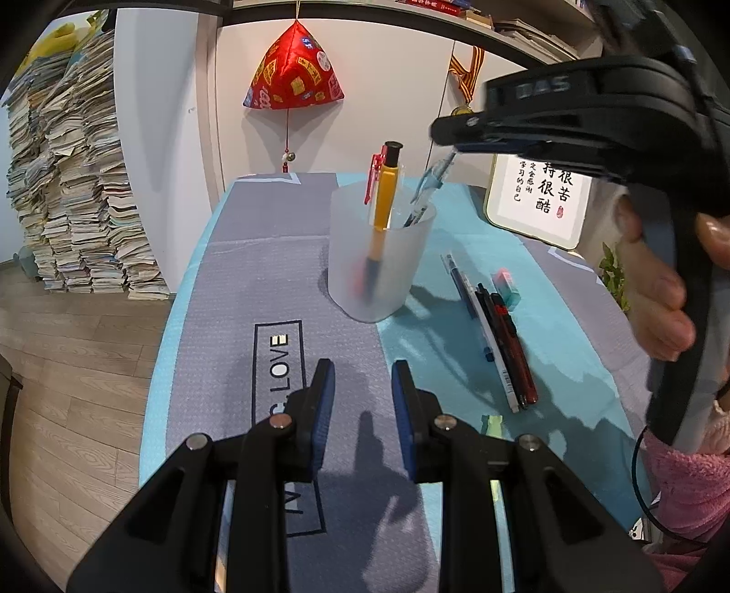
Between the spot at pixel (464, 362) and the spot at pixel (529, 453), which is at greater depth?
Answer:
spot at pixel (464, 362)
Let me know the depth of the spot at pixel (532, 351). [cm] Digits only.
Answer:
23.6
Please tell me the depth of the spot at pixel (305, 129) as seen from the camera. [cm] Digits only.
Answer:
54.9
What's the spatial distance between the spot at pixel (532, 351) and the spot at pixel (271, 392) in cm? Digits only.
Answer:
23.6
